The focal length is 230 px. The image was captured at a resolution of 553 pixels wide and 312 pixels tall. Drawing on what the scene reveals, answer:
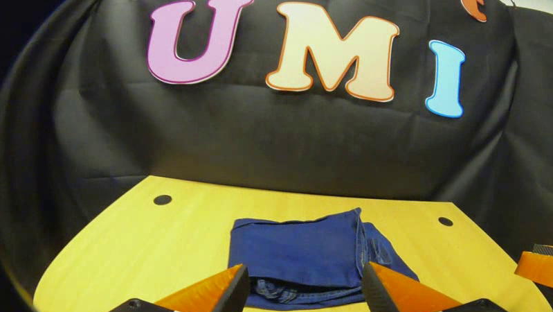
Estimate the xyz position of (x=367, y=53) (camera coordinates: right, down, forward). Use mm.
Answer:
(206, -288, 453)

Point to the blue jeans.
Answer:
[302, 258]

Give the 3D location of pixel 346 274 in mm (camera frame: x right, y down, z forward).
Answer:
(109, 219, 298)

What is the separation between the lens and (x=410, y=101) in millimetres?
489

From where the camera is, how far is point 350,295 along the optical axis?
0.858ft

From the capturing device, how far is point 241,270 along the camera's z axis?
0.448 feet

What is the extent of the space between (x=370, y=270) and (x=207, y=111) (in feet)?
1.828

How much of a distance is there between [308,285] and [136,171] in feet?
2.208

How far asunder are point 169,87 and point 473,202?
1086mm

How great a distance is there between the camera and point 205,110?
0.566 metres

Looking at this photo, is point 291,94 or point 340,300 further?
point 291,94

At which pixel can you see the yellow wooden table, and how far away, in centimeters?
(143, 248), 35.9 centimeters

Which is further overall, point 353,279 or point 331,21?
point 331,21

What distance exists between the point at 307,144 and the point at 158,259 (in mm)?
469

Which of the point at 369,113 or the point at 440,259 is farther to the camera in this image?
the point at 369,113

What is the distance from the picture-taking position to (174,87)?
21.35 inches

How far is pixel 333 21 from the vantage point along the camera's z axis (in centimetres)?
43.2

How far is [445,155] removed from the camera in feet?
1.763

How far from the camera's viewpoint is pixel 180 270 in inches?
12.73
